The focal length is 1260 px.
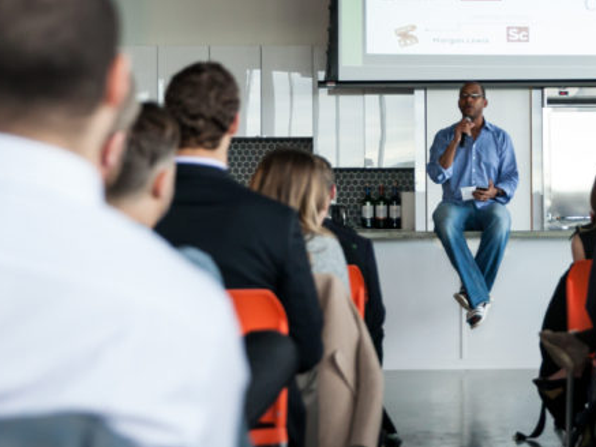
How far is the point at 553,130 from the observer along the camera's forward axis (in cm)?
897

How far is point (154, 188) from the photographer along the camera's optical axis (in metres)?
2.45

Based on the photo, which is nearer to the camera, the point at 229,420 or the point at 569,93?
the point at 229,420

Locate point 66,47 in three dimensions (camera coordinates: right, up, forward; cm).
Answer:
(-22, 17, 128)

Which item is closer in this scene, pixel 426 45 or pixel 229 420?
pixel 229 420

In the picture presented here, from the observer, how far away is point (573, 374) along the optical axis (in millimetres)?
4473

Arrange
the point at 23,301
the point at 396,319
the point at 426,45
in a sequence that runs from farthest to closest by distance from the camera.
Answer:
the point at 426,45 → the point at 396,319 → the point at 23,301

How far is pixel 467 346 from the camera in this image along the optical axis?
7158 millimetres

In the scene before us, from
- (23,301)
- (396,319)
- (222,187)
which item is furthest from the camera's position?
(396,319)

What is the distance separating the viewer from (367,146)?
937 cm

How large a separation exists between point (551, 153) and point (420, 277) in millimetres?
2299

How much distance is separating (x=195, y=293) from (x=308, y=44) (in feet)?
28.0

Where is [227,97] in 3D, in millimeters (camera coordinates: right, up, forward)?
(-169, 309, 3129)

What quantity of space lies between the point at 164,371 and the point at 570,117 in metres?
8.08

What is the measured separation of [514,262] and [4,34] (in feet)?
19.6

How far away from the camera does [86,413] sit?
1126 millimetres

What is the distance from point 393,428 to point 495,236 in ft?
6.09

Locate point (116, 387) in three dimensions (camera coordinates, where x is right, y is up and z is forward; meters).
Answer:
(-0.15, -0.14, 1.14)

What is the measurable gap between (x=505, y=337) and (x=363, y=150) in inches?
104

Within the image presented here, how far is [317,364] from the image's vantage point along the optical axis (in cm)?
354

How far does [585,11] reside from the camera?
832 cm

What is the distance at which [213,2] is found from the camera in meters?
9.79

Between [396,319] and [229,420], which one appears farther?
[396,319]
